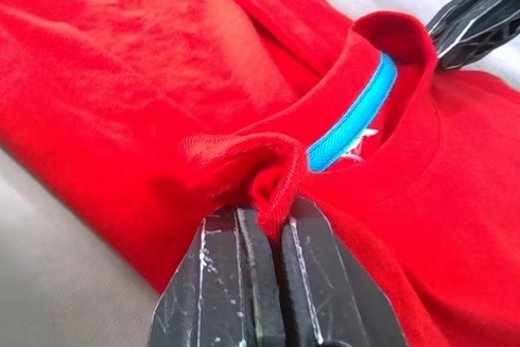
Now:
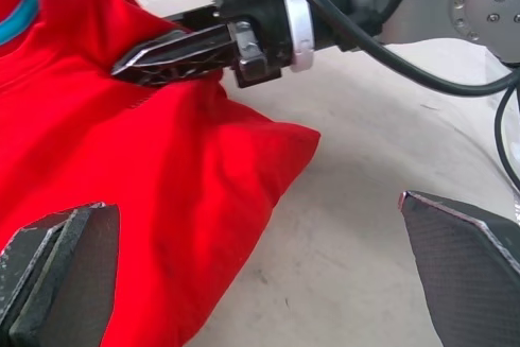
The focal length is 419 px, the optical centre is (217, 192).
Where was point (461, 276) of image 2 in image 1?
on the gripper
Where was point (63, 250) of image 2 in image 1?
on the gripper
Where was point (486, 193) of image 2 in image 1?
out of view
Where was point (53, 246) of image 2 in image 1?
on the gripper
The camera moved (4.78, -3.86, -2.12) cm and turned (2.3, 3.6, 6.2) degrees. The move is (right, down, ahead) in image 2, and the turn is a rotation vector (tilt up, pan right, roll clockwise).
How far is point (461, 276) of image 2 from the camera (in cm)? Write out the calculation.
In image 1: it moves with the camera, so can't triangulate
Depth ~ 7.5 cm
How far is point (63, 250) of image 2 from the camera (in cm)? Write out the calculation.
In image 1: it moves with the camera, so can't triangulate
Depth ~ 6.8 cm
